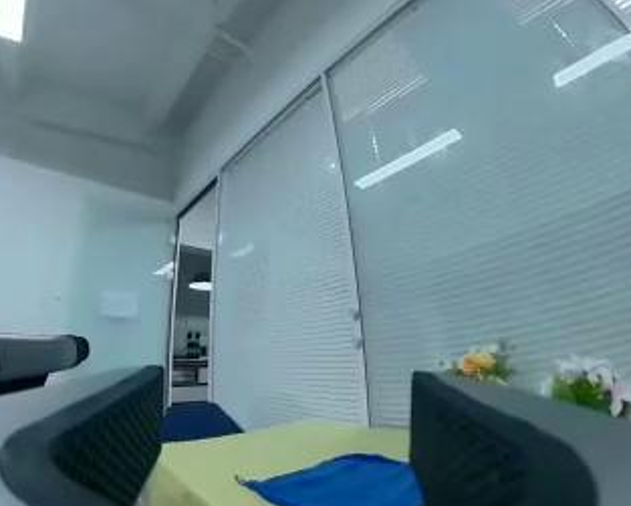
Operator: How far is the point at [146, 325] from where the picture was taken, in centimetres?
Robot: 225.6 cm
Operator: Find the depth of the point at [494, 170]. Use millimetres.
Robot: 797 mm
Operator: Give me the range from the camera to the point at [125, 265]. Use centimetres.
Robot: 226.1 cm
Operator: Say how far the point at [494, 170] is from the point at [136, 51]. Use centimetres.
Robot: 276.3 cm
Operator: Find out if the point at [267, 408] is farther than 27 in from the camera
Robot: yes
